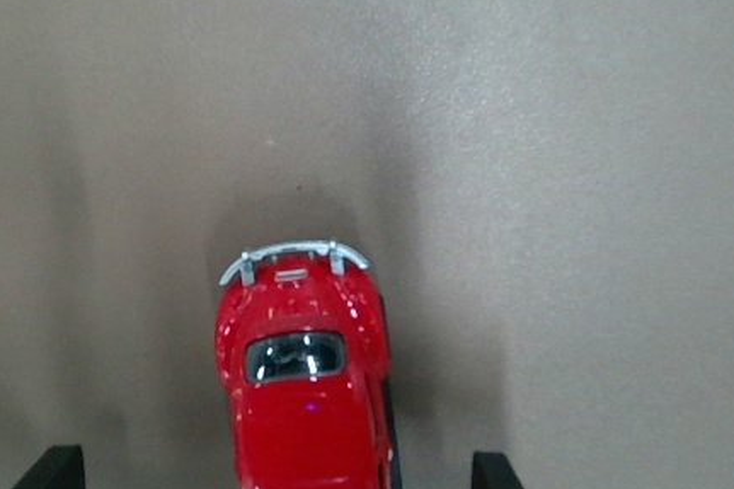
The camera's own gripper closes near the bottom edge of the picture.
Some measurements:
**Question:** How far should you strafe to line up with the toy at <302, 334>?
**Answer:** 0.5 centimetres right

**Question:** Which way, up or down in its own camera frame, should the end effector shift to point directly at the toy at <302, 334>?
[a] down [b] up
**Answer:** b

